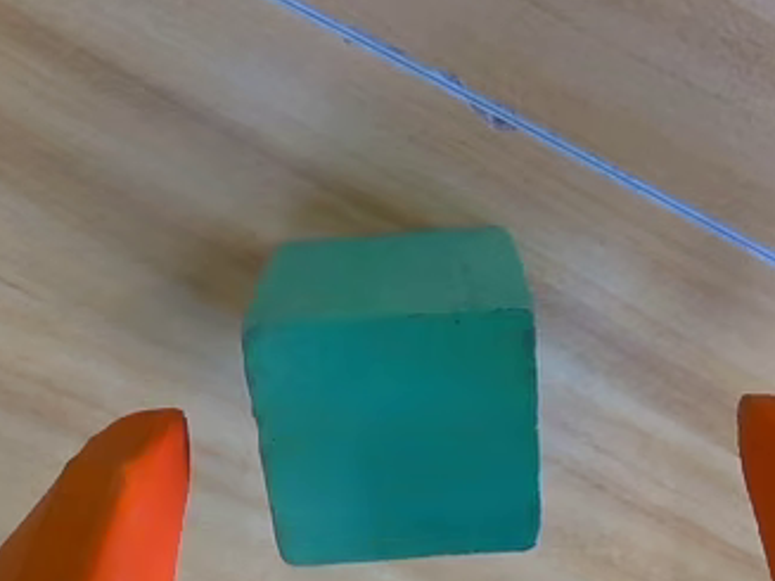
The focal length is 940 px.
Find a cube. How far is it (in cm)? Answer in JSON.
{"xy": [394, 397], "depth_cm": 13.2}
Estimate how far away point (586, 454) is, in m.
0.182
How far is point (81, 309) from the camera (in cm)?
16.9
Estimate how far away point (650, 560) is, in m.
0.193
